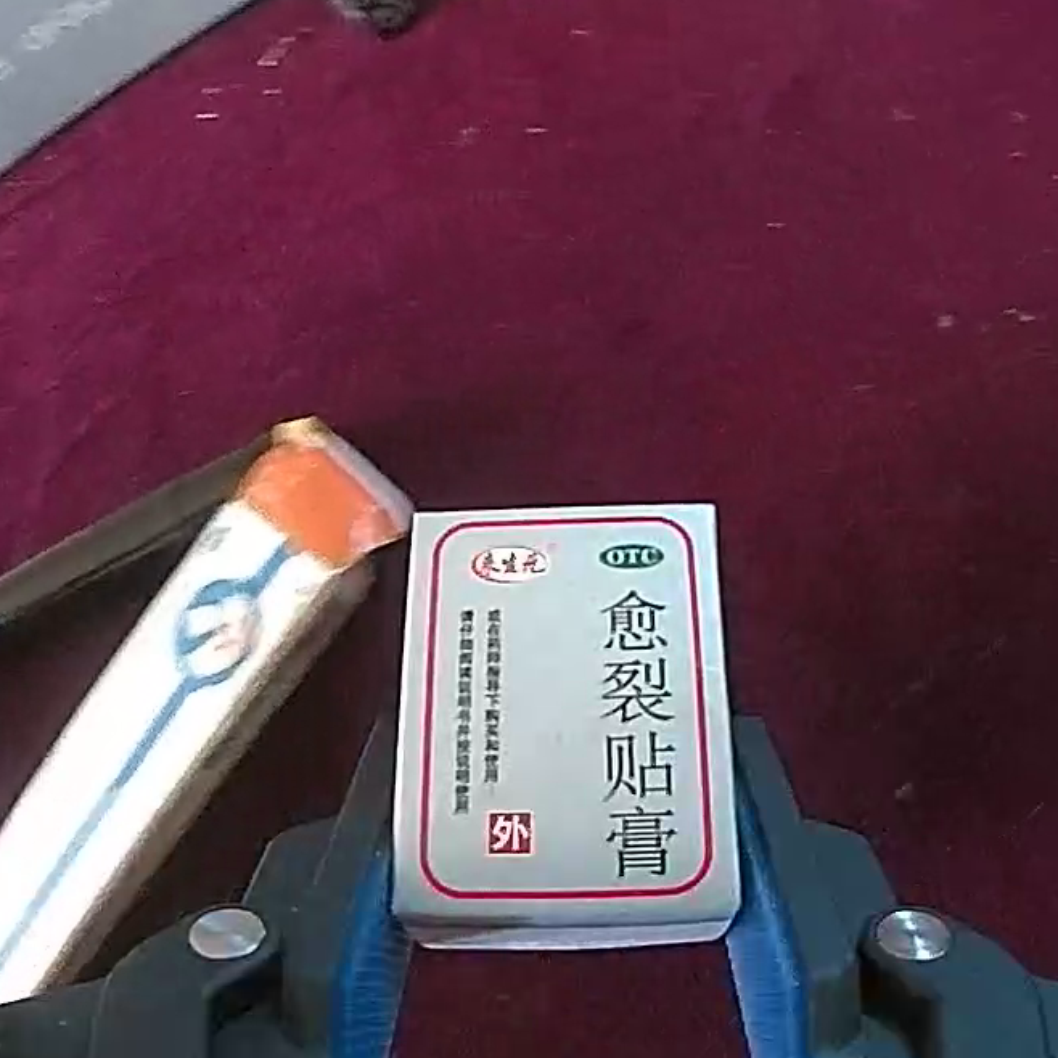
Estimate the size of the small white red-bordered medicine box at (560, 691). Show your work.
True size ≈ 4.5 cm
Opposite edges: (555, 507), (569, 949)
Size in pixels = sqrt((569 - 555)^2 + (949 - 507)^2) = 442 px
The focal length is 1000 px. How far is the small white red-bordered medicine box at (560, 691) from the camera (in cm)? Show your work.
Depth = focal length * true size / size in pixels = 1000 * 4.5 / 442 = 10.2 cm
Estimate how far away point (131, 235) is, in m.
0.272
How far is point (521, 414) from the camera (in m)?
0.181
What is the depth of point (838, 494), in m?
0.150
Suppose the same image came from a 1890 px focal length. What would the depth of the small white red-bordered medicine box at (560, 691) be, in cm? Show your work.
Depth = focal length * true size / size in pixels = 1890 * 4.5 / 442 = 19.2 cm
